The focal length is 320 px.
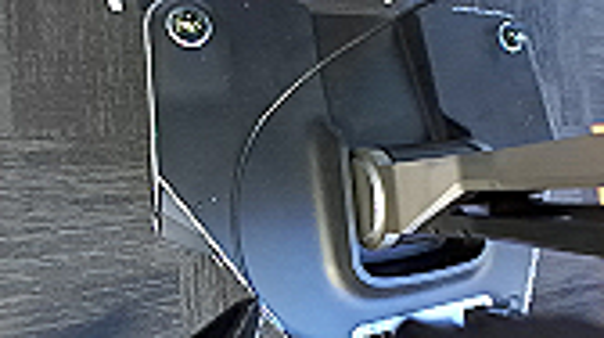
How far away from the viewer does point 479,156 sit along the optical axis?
0.852 ft

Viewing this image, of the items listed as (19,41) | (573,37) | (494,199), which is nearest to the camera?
(494,199)

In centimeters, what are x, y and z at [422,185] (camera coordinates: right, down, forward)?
(11.8, 0.7, 30.5)

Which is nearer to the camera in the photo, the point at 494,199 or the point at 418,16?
the point at 494,199

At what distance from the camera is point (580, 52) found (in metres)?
1.032

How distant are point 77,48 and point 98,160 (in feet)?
0.714

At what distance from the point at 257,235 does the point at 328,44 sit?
0.327 metres

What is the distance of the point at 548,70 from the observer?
99.0cm

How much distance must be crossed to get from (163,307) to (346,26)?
2.037 ft

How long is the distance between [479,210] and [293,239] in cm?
20.9

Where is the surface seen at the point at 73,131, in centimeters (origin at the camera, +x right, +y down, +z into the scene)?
(-42.2, -8.8, 60.4)

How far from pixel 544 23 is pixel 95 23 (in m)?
1.231

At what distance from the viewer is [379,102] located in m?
0.512

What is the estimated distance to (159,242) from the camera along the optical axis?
63.7 cm

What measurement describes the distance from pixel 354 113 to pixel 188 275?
452 millimetres

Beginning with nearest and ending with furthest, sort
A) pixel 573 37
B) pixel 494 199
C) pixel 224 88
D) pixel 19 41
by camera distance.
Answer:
pixel 494 199
pixel 224 88
pixel 19 41
pixel 573 37

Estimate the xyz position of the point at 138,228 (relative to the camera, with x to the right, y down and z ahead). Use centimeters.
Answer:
(-31.1, 9.8, 62.6)

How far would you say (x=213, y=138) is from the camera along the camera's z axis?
15.83 inches

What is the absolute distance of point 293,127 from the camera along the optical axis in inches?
17.04

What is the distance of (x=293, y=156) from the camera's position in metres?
0.425

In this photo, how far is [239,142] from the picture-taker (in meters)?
0.409

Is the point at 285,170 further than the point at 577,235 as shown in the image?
Yes

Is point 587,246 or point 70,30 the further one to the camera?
point 70,30
